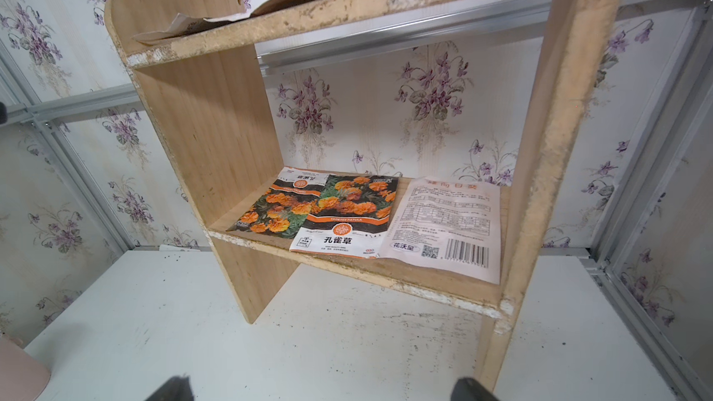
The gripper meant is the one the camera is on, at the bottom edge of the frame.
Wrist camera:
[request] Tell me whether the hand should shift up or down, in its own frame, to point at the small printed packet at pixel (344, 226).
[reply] Move down.
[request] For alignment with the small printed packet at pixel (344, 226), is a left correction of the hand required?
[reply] no
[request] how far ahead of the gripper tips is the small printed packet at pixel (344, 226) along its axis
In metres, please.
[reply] That'd be 0.255 m.
